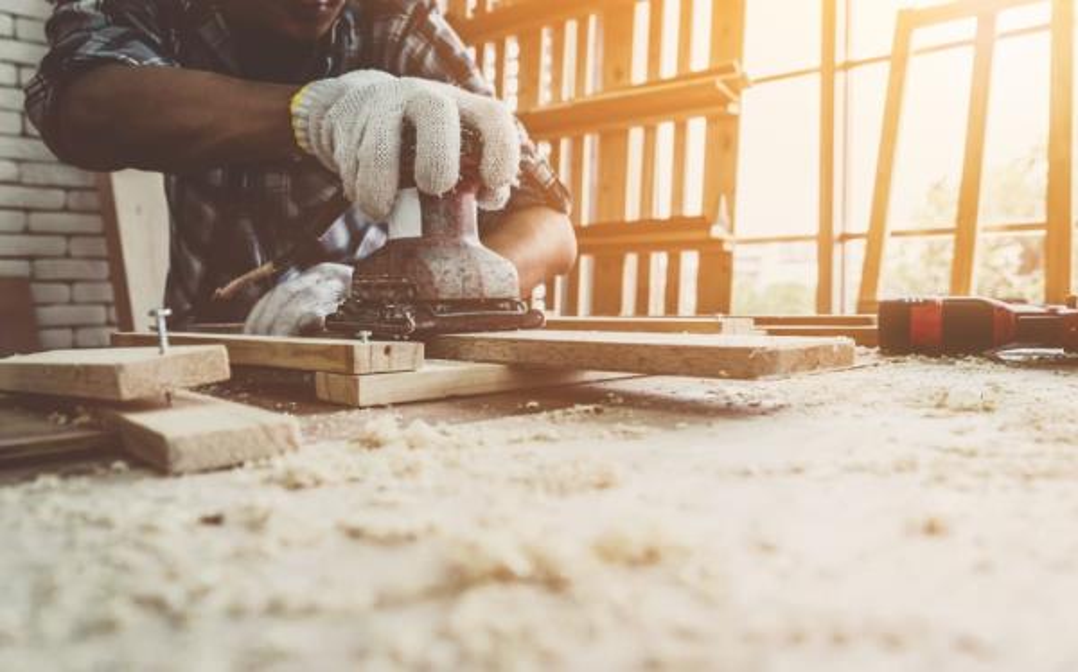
Which is at less depth: the point at <491, 128> or the wooden plank near <651, 353>? the wooden plank near <651, 353>
how far apart the wooden plank near <651, 353> and the yellow glove cuff near <299, 119> 41.1cm
Compute the depth of the white work glove near <376, 128> in camera coordinates. 90.3cm
How far is the yellow glove cuff from me, looking through this camera? 99.8cm
For this image, determine the depth of the point at <428, 320>. 88.9cm
Checking: how far is the point at <433, 300> from my camera right now? 89.4cm
